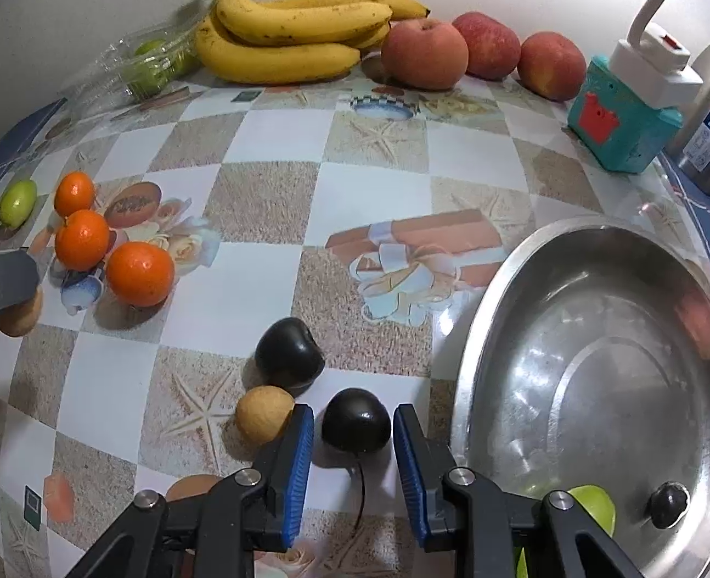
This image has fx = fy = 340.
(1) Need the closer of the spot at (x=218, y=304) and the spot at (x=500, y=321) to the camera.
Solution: spot at (x=500, y=321)
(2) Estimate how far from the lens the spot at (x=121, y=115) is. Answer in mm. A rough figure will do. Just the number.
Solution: 254
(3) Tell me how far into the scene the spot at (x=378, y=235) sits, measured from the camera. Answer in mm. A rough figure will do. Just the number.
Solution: 173
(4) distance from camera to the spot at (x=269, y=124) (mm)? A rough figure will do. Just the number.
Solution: 217
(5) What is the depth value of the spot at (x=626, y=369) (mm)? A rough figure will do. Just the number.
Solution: 141
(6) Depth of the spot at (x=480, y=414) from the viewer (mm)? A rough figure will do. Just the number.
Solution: 115
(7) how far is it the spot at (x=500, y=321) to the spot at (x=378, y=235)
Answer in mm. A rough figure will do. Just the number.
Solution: 77
